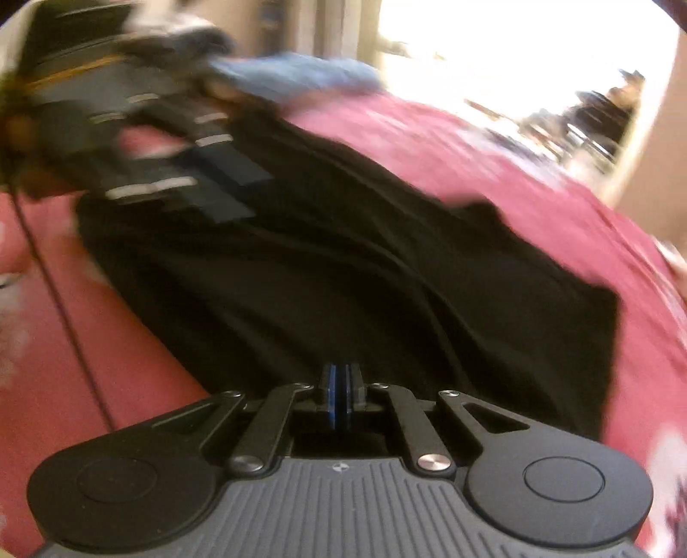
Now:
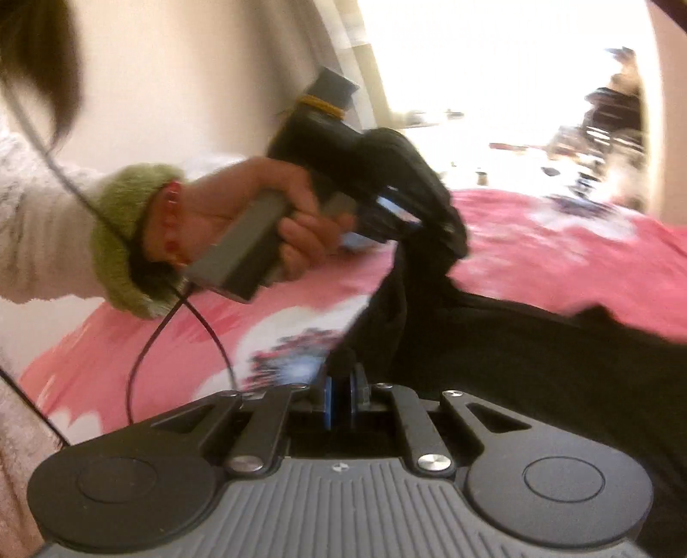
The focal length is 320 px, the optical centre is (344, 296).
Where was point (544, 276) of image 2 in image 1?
[446, 171]
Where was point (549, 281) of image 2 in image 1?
[449, 176]
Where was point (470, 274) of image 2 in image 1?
[373, 149]
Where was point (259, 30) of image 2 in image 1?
out of view
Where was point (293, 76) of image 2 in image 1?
out of view
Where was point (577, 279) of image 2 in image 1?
[480, 185]
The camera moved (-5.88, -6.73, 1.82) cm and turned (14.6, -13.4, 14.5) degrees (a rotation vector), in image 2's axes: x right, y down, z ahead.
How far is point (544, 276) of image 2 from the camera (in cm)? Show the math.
Match in image 1: (446, 171)
Lens distortion: too large to triangulate
Estimated depth: about 29.6 cm
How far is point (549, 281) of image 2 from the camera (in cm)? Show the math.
Match in image 1: (449, 176)
Lens distortion: too large to triangulate
Estimated depth: about 28.8 cm
